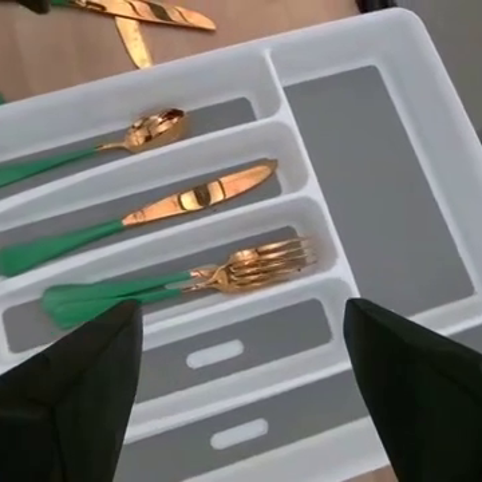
closer_to_gripper the spoon at (x=18, y=173) or the knife at (x=141, y=216)	The knife
